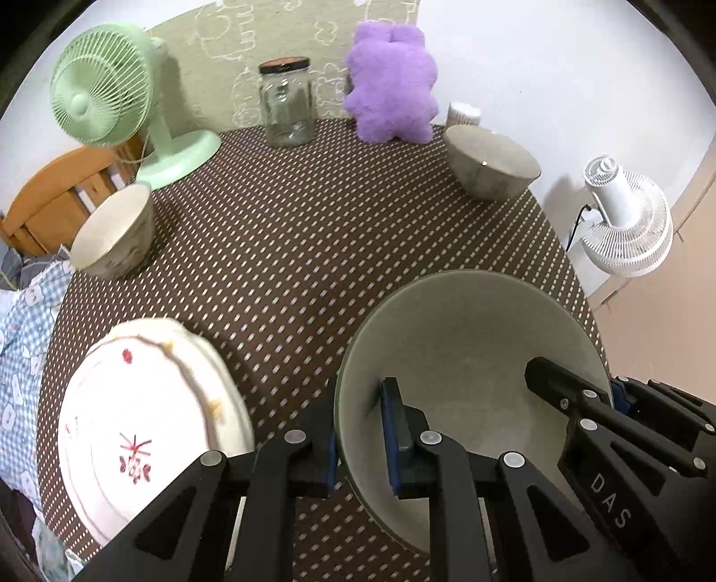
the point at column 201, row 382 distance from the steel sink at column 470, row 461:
No steel sink visible.
purple plush (x, y):
column 389, row 81
